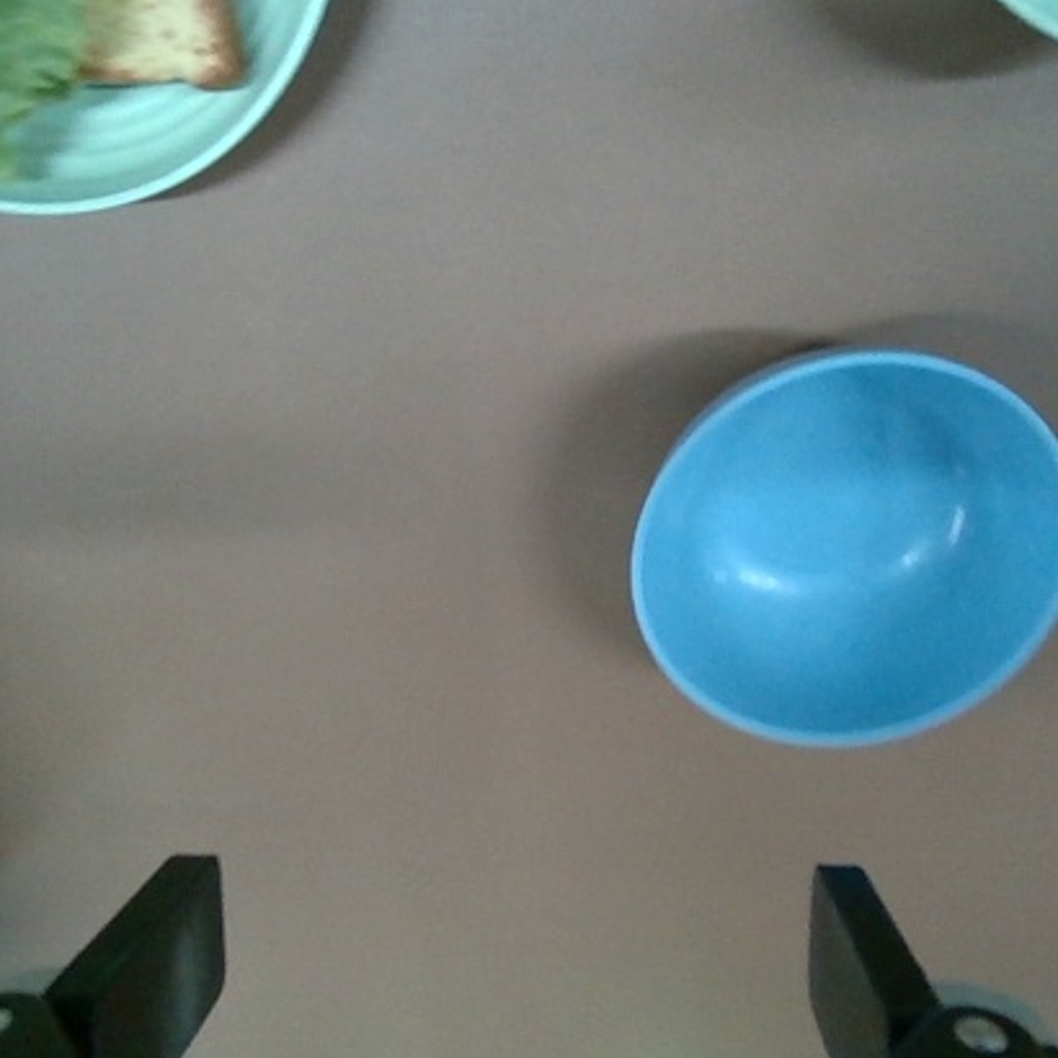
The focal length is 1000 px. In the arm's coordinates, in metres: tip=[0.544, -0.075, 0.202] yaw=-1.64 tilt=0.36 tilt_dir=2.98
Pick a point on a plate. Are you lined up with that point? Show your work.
Plate: pixel (112, 148)
Spot straight below the gripper: (571, 460)
Gap right in the picture: about -0.135 m
Gap up in the picture: about 0.106 m
Picture right, in the arm's axes = (cos(yaw), sin(yaw)) = (cos(-1.64), sin(-1.64)) = (-0.069, -0.998)
Picture up, in the arm's axes = (-sin(yaw), cos(yaw)) = (0.998, -0.069)
Move = gap right * picture right + gap up * picture up = -0.135 * (-0.069, -0.998) + 0.106 * (0.998, -0.069) = (0.115, 0.127) m
Target = tip + move = (0.544, -0.075) + (0.115, 0.127) = (0.659, 0.052) m
Length of the move = sqrt(0.115^2 + 0.127^2) = 0.171 m
Lined up (within 0.02 m)? 0.171 >= 0.02, so no
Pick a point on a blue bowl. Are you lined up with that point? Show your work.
Blue bowl: pixel (863, 527)
Spot straight below the gripper: (571, 460)
Gap right in the picture: about 0.101 m
Gap up in the picture: about -0.020 m
Picture right, in the arm's axes = (cos(yaw), sin(yaw)) = (cos(-1.64), sin(-1.64)) = (-0.069, -0.998)
Picture up, in the arm's axes = (-sin(yaw), cos(yaw)) = (0.998, -0.069)
Move = gap right * picture right + gap up * picture up = 0.101 * (-0.069, -0.998) + (-0.020) * (0.998, -0.069) = (-0.027, -0.099) m
Target = tip + move = (0.544, -0.075) + (-0.027, -0.099) = (0.517, -0.174) m
Length of the move = sqrt((-0.027)^2 + (-0.099)^2) = 0.103 m
Lined up (within 0.02 m)? 0.103 >= 0.02, so no
